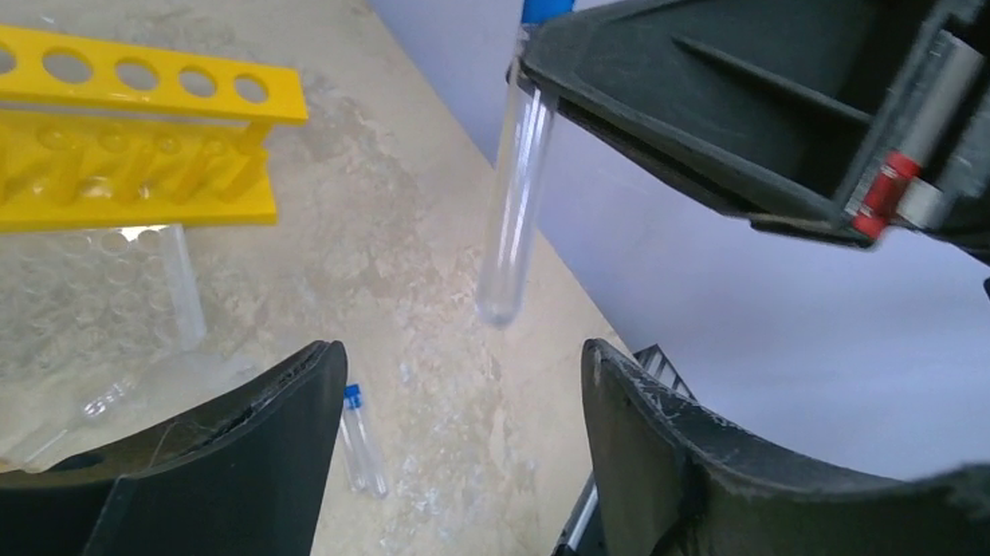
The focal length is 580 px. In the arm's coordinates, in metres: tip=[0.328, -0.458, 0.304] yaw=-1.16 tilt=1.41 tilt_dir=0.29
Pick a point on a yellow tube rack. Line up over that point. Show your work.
Yellow tube rack: pixel (66, 142)
Going straight down, the gripper lands at: (182, 490)
Gap right in the image ≈ -0.123 m
Gap up in the image ≈ 0.186 m
Image right, in the arm's axes = (cos(yaw), sin(yaw)) = (cos(-1.16), sin(-1.16)) = (0.399, -0.917)
Image up, in the arm's axes = (-sin(yaw), cos(yaw)) = (0.917, 0.399)
Move = gap right × image right + gap up × image up = -0.123 × (0.399, -0.917) + 0.186 × (0.917, 0.399) = (0.121, 0.187) m
Goal = tip + move = (0.328, -0.458) + (0.121, 0.187) = (0.449, -0.271) m
Length of the move = √(0.121² + 0.187²) = 0.223 m
Lined up before the move (within 0.02 m)? 0.223 ≥ 0.02, so no
